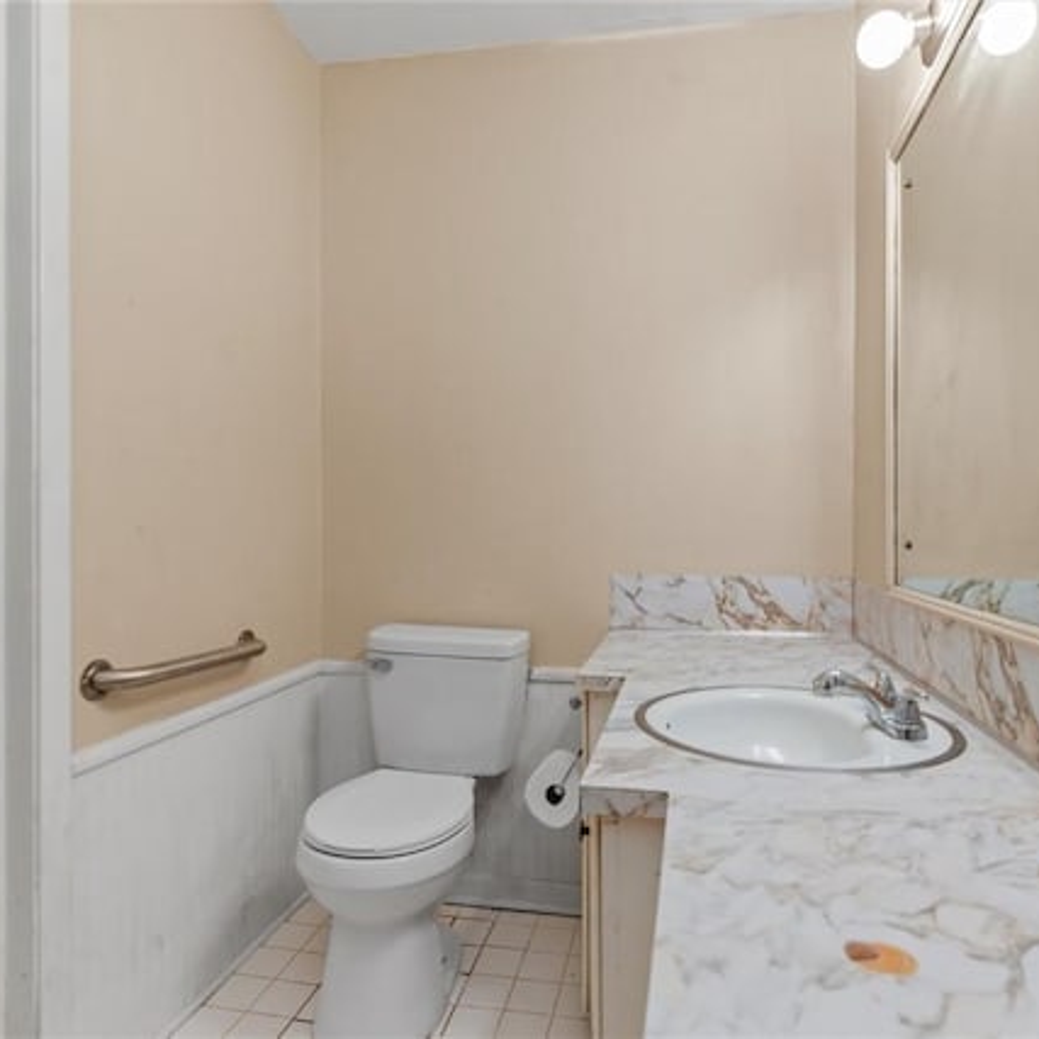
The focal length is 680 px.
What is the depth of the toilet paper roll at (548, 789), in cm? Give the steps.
Endpoints: (554, 749), (554, 830)
Physical size ≈ 20.8 cm
Size in pixels = 830 - 749 = 81 px
Distance from the camera = focal length * physical size / size in pixels = 680 * 20.8 / 81 = 174.6 cm
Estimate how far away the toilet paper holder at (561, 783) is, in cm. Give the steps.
Endpoints: (571, 752), (554, 806)
Physical size ≈ 14.8 cm
Size in pixels = sqrt((571 - 554)^2 + (806 - 752)^2) = 57 px
Distance from the camera = focal length * physical size / size in pixels = 680 * 14.8 / 57 = 176.6 cm
